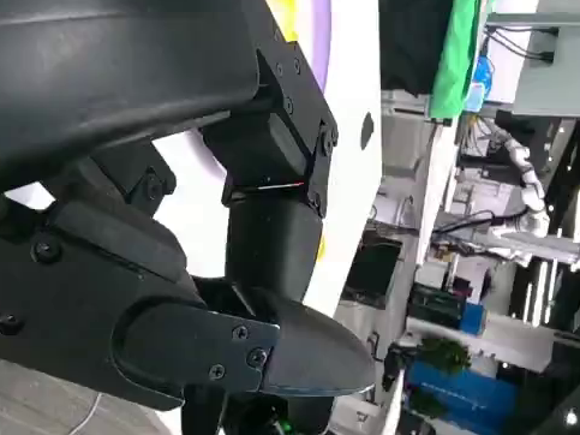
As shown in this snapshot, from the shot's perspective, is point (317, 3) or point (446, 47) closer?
point (317, 3)

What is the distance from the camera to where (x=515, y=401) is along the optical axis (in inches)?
184.36

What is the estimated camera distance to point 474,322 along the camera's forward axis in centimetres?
491.7

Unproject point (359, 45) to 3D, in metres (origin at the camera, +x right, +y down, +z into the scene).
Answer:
(0.086, -0.214, 0.592)

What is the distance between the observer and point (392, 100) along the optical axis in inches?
42.85

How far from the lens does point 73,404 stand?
129.8cm

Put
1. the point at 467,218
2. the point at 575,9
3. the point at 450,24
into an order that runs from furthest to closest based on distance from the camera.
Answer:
1. the point at 467,218
2. the point at 575,9
3. the point at 450,24

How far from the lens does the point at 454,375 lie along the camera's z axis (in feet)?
16.12

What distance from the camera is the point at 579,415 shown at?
4.05 metres

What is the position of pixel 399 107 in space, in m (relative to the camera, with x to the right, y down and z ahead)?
(0.249, -0.252, 1.099)

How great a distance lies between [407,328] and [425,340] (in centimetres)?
22.5

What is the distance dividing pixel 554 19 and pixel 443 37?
71.7 centimetres

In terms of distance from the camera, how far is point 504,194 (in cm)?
501.3

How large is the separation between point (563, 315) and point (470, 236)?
3.04 metres

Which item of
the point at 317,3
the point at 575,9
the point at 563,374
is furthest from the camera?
the point at 563,374

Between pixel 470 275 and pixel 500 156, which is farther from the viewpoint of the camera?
pixel 470 275

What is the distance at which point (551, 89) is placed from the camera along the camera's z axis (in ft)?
4.45

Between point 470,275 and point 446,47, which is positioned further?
point 470,275

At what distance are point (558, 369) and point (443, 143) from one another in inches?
168.43

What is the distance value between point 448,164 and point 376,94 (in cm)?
89.7

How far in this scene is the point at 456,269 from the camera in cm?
513.6

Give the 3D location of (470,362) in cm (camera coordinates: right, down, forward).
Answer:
(184.6, 149.4, 490.2)

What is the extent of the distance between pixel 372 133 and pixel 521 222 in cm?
175.9
